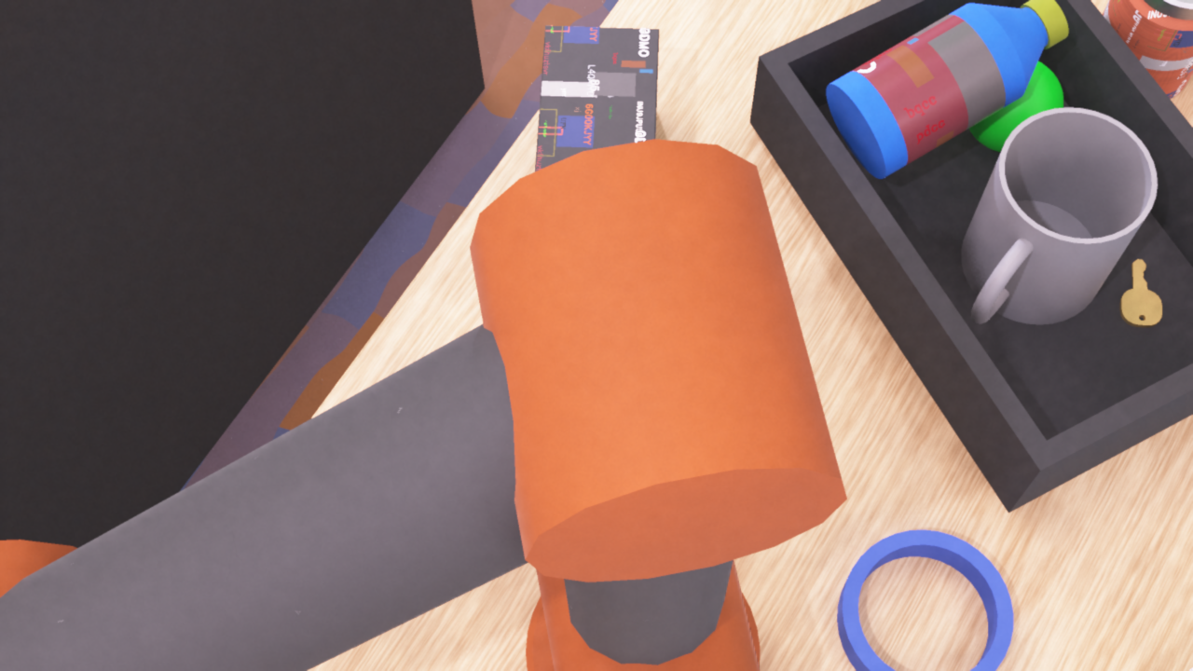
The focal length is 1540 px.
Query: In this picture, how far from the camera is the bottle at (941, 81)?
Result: 34.7 in
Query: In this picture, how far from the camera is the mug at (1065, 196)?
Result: 37.5 in
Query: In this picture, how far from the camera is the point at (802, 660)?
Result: 33.9 in
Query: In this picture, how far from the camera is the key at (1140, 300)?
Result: 37.0 in
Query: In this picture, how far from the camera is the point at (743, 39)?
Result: 40.5 in
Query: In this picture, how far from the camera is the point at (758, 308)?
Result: 17.3 in
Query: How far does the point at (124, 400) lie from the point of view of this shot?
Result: 53.4 in
